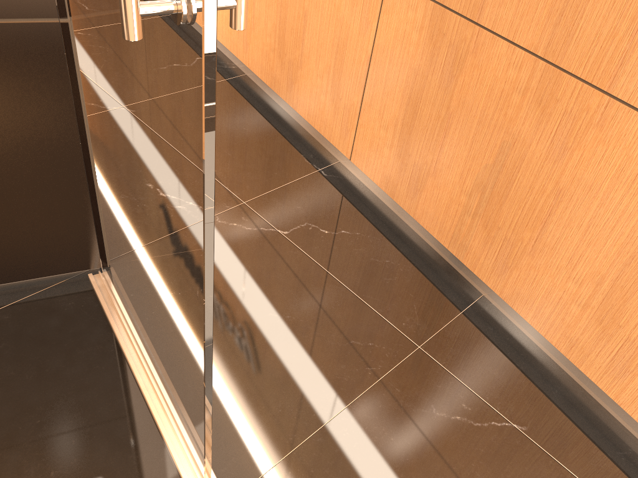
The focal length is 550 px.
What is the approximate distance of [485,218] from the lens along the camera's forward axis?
2005mm

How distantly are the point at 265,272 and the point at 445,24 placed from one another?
111 cm

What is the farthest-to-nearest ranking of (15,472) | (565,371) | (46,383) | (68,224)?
(565,371), (68,224), (46,383), (15,472)

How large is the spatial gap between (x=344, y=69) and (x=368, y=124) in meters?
0.28

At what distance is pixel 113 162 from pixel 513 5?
125 centimetres

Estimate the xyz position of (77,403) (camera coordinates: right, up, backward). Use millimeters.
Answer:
(-711, -484, -1628)

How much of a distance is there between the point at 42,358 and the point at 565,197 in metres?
1.70

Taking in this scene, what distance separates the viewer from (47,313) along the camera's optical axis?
1854 millimetres

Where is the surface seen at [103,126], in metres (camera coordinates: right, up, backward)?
(-0.51, 0.26, -1.30)

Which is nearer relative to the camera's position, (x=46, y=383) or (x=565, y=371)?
(x=46, y=383)

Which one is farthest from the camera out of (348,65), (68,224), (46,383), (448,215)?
(348,65)

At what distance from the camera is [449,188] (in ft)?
6.95

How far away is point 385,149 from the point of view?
237 cm

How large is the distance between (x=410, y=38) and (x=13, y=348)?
1.74 metres

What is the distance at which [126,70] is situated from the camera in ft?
3.30

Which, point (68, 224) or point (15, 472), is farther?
point (68, 224)

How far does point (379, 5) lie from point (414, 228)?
928 millimetres

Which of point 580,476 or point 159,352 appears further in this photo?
point 580,476

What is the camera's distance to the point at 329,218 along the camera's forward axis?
2.44m

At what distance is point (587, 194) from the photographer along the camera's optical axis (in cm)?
164

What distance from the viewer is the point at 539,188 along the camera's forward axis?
1777mm

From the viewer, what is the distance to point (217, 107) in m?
3.04

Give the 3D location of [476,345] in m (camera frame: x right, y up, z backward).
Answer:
(0.57, -0.39, -2.00)
